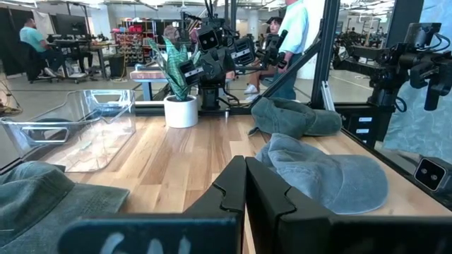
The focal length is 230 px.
Q1. Compared with the jaws, is the blue-grey cap located at [325, 176] on the left or the right?
A1. I'm going with right.

Q2. Would the gripper still be short of the blue-grey cap located at [325, 176] after advancing 9 cm in the direction it points?
A2. yes

Q3. Teleop check: in the wrist view, should I jog up or down to line up with the blue-grey cap located at [325, 176], and how far?
A3. About 13.3 cm down.

